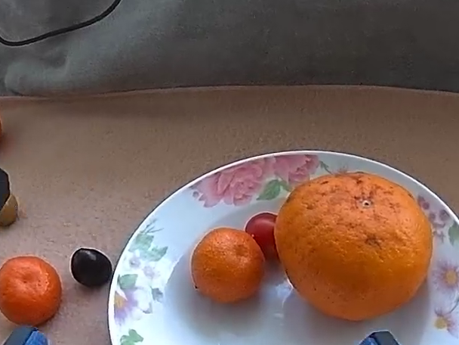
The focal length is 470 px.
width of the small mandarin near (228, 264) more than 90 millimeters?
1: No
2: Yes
1: No
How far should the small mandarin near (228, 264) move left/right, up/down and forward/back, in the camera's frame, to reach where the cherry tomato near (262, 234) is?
20 millimeters to the right, 13 millimeters up, 24 millimeters forward
